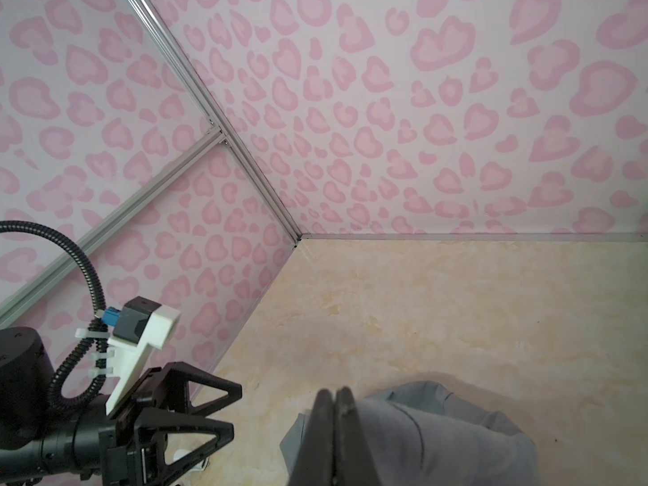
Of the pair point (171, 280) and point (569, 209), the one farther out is point (171, 280).
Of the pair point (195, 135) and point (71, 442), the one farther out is point (195, 135).
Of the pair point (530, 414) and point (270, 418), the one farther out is point (270, 418).
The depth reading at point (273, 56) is 63.5 cm.
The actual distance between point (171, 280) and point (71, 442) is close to 55.0 cm.
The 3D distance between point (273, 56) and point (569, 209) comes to 64.9 cm.
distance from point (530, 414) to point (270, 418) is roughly 44.1 cm
